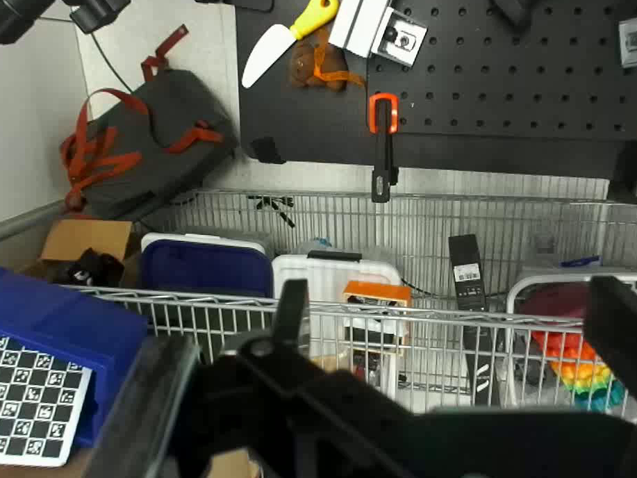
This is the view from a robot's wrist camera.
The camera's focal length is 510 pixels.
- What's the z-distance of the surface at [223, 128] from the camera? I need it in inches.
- 48.0 in
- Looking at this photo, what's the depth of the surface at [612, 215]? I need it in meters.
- 1.111 m
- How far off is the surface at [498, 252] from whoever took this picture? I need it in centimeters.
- 119.8 cm
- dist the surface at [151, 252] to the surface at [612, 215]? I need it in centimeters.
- 104.6 cm
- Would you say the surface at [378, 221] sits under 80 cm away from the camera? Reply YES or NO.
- NO
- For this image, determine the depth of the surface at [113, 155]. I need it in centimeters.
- 125.6 cm
